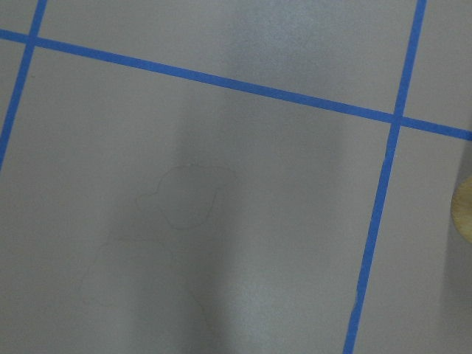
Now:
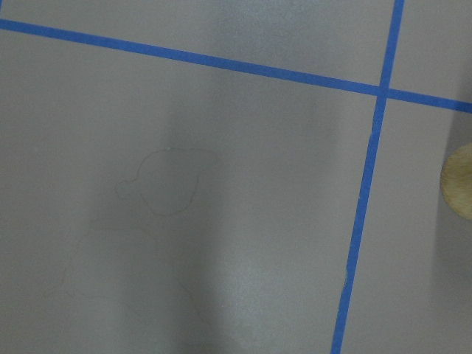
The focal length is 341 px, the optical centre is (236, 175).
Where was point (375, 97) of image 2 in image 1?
[389, 124]
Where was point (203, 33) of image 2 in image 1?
[227, 58]
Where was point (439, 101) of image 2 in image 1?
[451, 130]
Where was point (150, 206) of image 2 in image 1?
[168, 220]
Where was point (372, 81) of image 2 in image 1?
[387, 109]
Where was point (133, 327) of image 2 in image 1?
[145, 337]
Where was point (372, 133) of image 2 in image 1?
[385, 158]
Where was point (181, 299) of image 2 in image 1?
[194, 312]
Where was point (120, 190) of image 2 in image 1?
[141, 203]
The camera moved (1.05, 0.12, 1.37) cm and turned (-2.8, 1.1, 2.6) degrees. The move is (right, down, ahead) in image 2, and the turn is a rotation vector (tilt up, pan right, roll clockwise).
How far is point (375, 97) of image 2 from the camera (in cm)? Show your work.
In image 1: (389, 124)
Lens distortion: small
Corrected for the turn = (389, 124) rotated by (2.8, -1.1, -2.6) degrees = (380, 101)
Parallax in x = 380 - 375 = 5 px, too small to triangulate
Estimated depth ~ 34.1 cm
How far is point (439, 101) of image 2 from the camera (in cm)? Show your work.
In image 1: (451, 130)
Lens distortion: small
Corrected for the turn = (451, 130) rotated by (2.8, -1.1, -2.6) degrees = (441, 104)
Parallax in y = 104 - 101 = 3 px, too small to triangulate
Estimated depth ~ 34.1 cm
